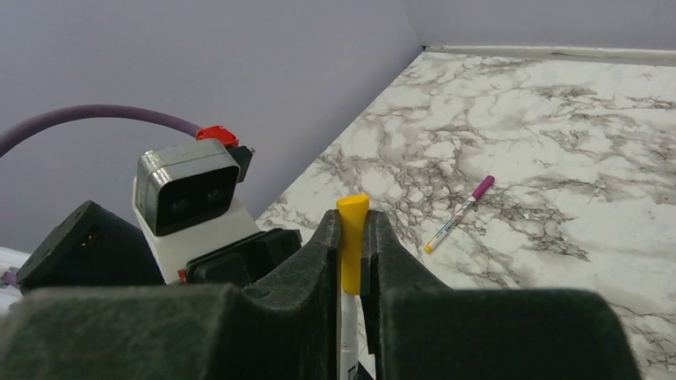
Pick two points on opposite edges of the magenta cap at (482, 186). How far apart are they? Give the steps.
Physical size ≈ 4.0 cm
Endpoints: (473, 197), (492, 177)
Size in the image = √((492 − 473)² + (197 − 177)²) = 28 px
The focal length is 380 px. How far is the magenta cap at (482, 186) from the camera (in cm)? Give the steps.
Distance from the camera = focal length × physical size / size in the image = 380 × 4.0 / 28 = 54.3 cm
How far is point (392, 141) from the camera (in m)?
0.719
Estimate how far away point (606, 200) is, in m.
0.442
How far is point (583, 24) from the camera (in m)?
0.625
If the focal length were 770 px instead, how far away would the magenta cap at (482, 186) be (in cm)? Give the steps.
Distance from the camera = focal length × physical size / size in the image = 770 × 4.0 / 28 = 110.0 cm
